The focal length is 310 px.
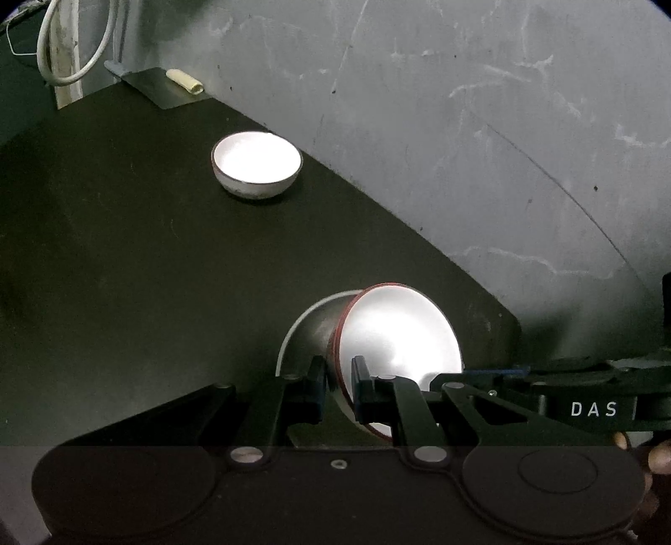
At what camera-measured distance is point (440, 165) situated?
268mm

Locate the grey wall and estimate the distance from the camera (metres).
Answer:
[461, 125], 0.232 metres

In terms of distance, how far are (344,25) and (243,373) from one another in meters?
0.312

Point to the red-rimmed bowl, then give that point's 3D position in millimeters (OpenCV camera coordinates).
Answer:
(398, 336), at (33, 29, 177)

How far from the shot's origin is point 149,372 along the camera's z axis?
0.574ft

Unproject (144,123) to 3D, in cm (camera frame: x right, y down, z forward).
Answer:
(-24.2, -20.1, 29.4)

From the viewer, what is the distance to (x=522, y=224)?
25.3cm

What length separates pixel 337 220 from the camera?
0.297 m

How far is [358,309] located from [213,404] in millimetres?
101

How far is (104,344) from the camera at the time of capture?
0.560 ft

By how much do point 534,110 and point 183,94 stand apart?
0.429 meters

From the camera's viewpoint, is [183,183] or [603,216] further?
[183,183]

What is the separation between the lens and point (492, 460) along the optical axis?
5.2 cm

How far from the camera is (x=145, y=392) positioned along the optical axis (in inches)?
6.59

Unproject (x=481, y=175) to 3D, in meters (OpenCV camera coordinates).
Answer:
(0.127, -0.099, 0.250)

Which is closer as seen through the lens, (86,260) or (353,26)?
(86,260)

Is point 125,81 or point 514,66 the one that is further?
point 125,81

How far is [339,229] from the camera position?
292mm

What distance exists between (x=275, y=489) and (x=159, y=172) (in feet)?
1.024
